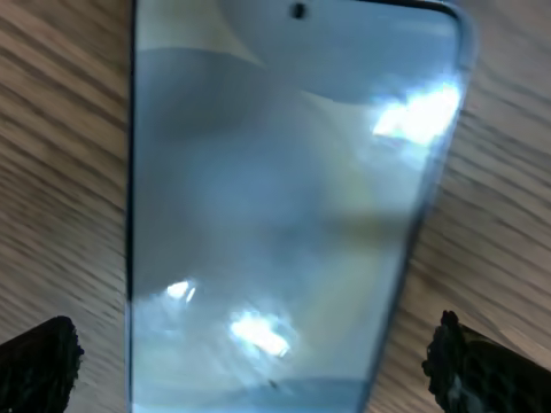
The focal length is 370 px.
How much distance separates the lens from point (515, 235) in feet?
0.35

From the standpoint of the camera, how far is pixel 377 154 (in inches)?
3.68

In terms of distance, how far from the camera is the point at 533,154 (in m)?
0.10

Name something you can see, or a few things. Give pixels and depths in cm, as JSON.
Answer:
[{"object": "phone", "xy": [282, 207], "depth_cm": 9.8}]

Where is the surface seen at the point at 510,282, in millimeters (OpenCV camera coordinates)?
(68, 22, 110)

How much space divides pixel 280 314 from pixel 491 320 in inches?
2.55

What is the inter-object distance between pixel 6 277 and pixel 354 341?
0.11m

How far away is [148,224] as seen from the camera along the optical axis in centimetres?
10.0

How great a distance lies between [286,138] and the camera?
0.302ft

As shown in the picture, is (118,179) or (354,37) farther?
(118,179)

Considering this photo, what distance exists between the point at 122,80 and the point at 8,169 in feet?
0.15

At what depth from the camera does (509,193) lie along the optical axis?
0.334 feet

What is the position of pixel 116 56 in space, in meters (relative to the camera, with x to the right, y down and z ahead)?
(-0.041, -0.038, 0.094)

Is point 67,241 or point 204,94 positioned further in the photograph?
point 67,241

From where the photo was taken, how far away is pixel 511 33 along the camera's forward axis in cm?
8.9

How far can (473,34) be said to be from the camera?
0.09 metres

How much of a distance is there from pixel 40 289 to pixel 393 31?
0.415 ft
